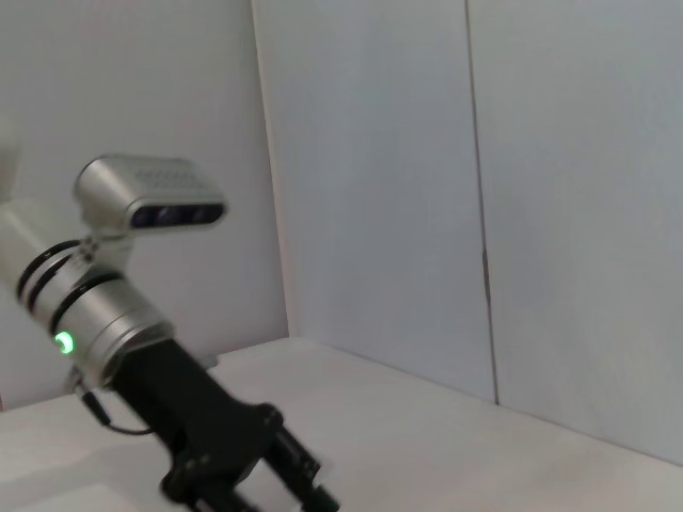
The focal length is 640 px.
camera depth of the spot at x=247, y=181: 88.2 cm
the spot at x=554, y=31 depth (from camera): 50.8 cm
shallower of the spot at x=380, y=111 and the spot at x=629, y=64: the spot at x=629, y=64
